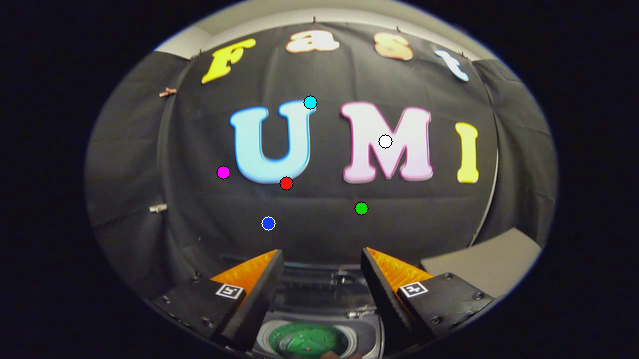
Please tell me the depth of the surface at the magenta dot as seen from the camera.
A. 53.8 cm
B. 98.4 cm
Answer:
A
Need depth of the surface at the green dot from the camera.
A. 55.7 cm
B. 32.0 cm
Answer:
A
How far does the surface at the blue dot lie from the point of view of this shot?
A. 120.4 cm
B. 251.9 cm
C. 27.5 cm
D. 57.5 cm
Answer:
D
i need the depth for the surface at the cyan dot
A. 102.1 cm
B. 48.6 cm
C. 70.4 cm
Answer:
B
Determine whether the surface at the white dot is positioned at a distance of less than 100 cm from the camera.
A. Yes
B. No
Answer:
A
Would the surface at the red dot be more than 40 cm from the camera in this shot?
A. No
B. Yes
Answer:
B
